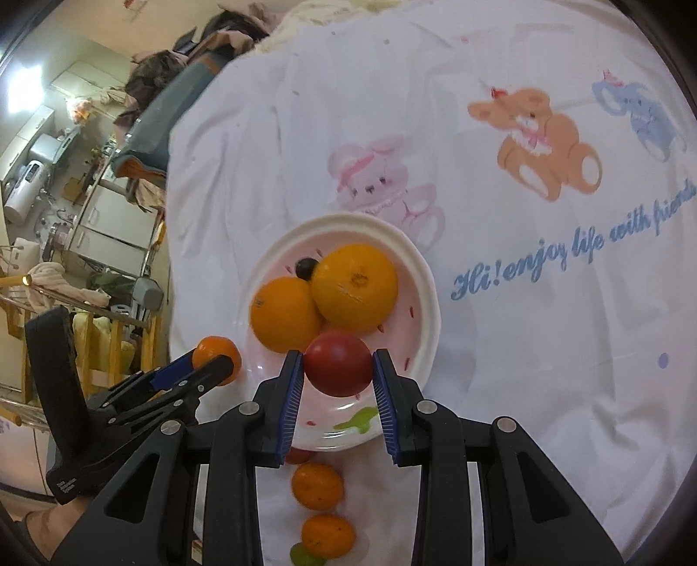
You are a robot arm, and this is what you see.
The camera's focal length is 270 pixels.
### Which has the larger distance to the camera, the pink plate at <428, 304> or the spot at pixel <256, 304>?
The spot at pixel <256, 304>

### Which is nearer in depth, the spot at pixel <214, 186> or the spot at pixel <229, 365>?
The spot at pixel <229, 365>

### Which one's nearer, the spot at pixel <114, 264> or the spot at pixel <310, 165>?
The spot at pixel <310, 165>

